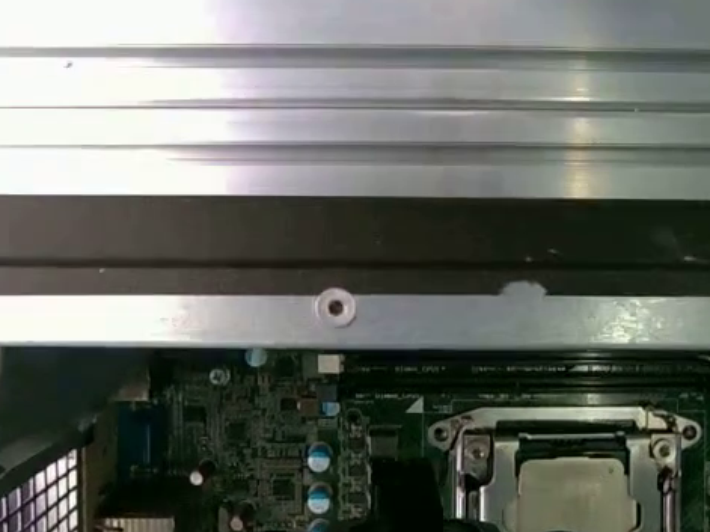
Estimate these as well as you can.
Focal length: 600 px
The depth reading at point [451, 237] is 71 mm.
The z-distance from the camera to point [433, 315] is 72 mm.
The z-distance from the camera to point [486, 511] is 217 mm.
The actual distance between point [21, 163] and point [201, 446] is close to 139 mm.
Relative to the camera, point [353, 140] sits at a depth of 250 mm.
